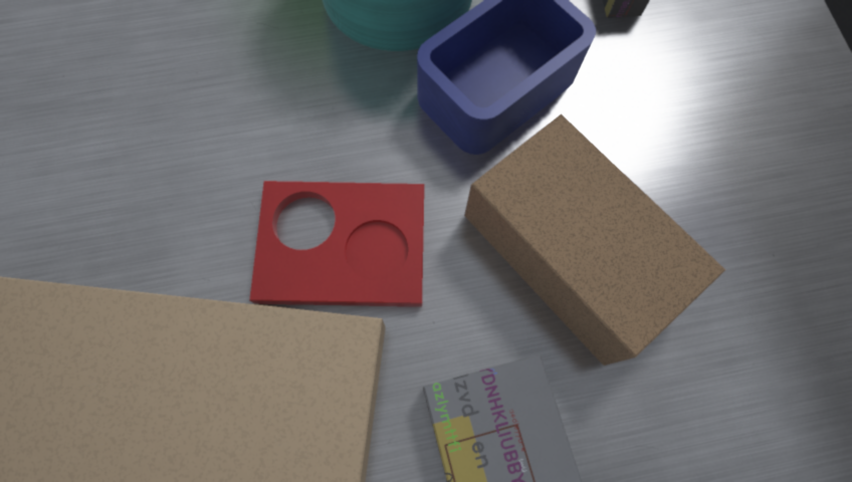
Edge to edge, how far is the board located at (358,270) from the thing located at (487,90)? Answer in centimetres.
3
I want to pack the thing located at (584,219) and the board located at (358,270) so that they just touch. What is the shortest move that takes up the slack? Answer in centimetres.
2
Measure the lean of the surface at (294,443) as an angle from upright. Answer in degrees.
90
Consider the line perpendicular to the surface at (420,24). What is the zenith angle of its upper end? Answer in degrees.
87
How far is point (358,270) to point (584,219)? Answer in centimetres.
12
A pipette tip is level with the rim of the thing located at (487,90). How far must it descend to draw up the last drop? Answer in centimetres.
3
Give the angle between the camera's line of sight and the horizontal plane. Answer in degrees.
72
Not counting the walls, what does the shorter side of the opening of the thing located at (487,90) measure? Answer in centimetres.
4
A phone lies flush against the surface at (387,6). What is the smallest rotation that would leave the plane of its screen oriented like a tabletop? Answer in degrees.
87
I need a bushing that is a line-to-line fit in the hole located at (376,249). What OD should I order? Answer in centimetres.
3
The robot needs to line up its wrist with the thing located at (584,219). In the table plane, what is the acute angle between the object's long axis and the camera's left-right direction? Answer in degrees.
50
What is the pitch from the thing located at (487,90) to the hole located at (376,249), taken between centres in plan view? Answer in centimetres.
13
